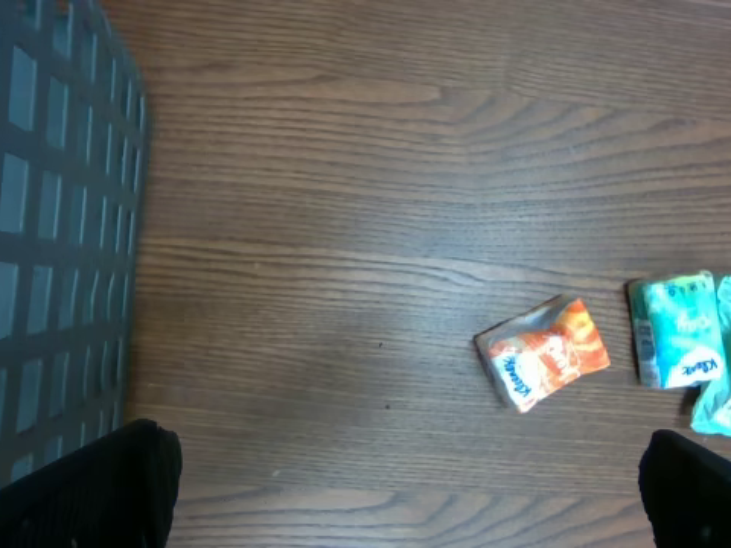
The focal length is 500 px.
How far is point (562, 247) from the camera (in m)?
0.356
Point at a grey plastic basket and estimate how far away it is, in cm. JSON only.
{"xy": [32, 121], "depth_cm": 17.4}
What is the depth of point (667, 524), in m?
0.086
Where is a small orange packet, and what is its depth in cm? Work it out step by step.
Position in the image: (544, 347)
Opposite edges: (491, 378), (595, 327)
Size in pixels = √((595 - 491)² + (378 - 327)²) = 116 px
True size ≈ 7.6 cm
Depth = focal length × true size / size in pixels = 500 × 7.6 / 116 = 32.8 cm
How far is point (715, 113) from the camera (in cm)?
37.2
